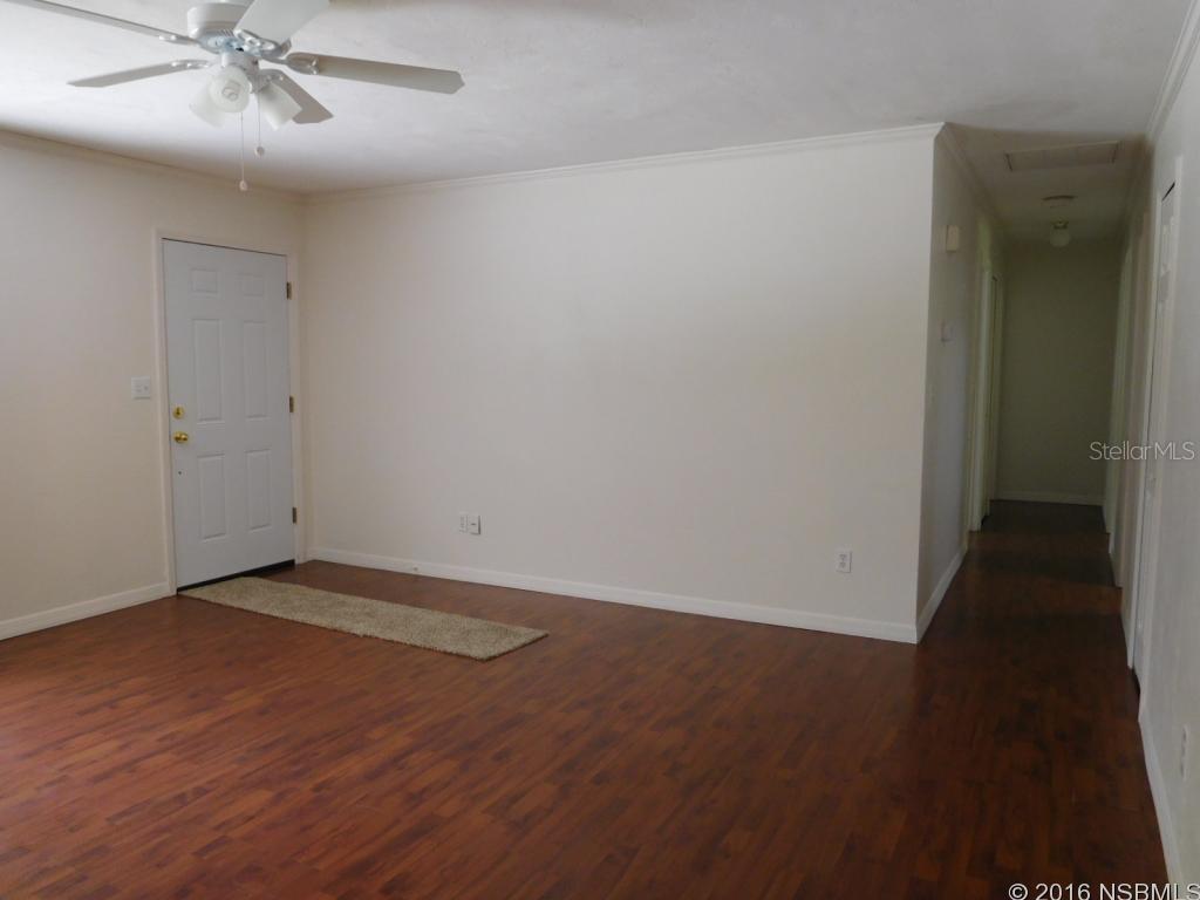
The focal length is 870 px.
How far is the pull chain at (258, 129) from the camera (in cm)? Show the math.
Opposite edges: (259, 101), (259, 158)
Actual size: about 17.1 cm
Size in the image = 158 - 101 = 57 px
Depth = focal length * actual size / size in the image = 870 * 17.1 / 57 = 261.0 cm
